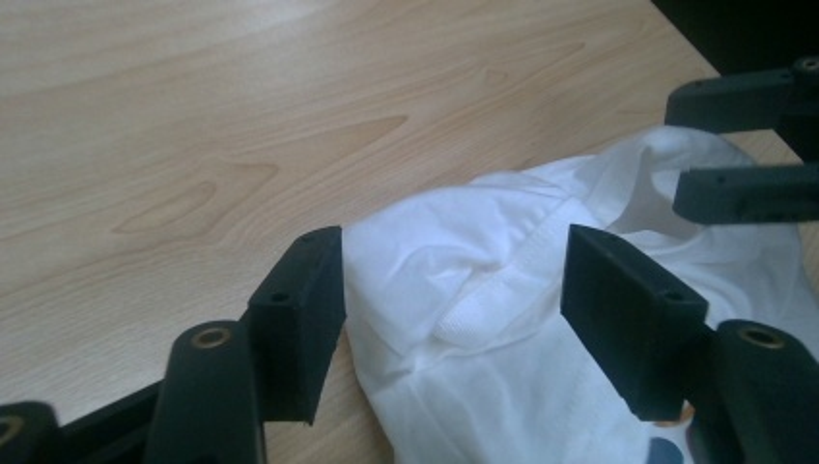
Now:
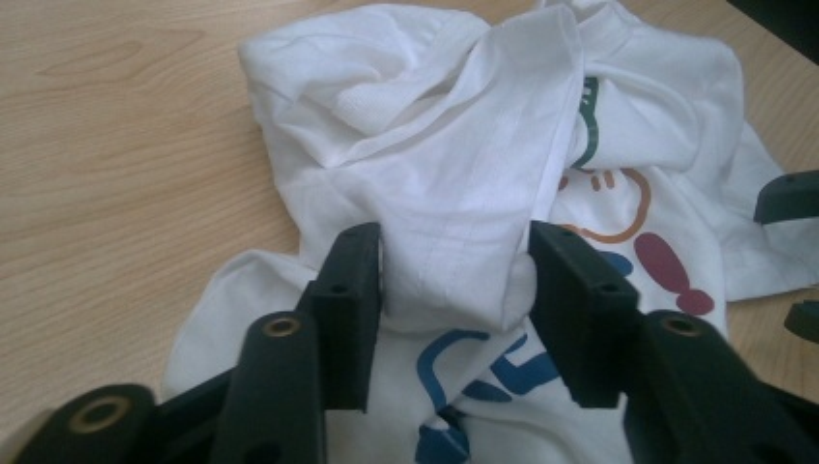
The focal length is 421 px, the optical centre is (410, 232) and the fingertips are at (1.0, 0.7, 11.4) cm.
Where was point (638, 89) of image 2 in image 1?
[708, 285]
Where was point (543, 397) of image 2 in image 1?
out of view
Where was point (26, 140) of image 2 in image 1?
[107, 321]
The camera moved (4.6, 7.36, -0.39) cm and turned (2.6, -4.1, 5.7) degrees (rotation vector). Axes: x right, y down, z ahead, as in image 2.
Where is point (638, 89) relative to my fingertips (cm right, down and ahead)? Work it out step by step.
Match in image 1: (708, 285)
Lens distortion: small
Corrected for the turn = (708, 285) rotated by (-2.6, 4.1, -5.7) degrees = (763, 275)
Shift in y = 275 - 89 = 186 px
Pixels from centre = 275 - 232 = 43 px
Depth = (focal length * move down - pixels from centre * move ahead) / shift = (421 * 7.36 - 43 * (-0.39)) / 186 = (3098.56 - (-16.77)) / 186 = 3115.33 / 186 = 16.7 cm
Right of the camera = (x - centre x) * depth / focal length = (638 - 410) * 16.7 / 421 = 9.0 cm
Down from the camera = (y - centre y) * depth / focal length = (89 - 232) * 16.7 / 421 = -5.7 cm
Offset = (right, down, depth) - fingertips = (9.0, -5.7, 16.7) - (1.0, 0.7, 11.4) = (8.0, -6.4, 5.3) cm
Between the fingers? no
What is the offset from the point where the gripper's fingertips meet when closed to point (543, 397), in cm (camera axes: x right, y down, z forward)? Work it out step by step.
Match in image 1: out of view, so can't triangulate
Depth by eye ≈ 10.8 cm
Right of the camera = (x - centre x) * depth / focal length = (543 - 410) * 10.8 / 421 = 3.4 cm
Down from the camera = (y - centre y) * depth / focal length = (397 - 232) * 10.8 / 421 = 4.2 cm
Offset = (right, down, depth) - fingertips = (3.4, 4.2, 10.8) - (1.0, 0.7, 11.4) = (2.4, 3.5, -0.6) cm
Between the fingers? no
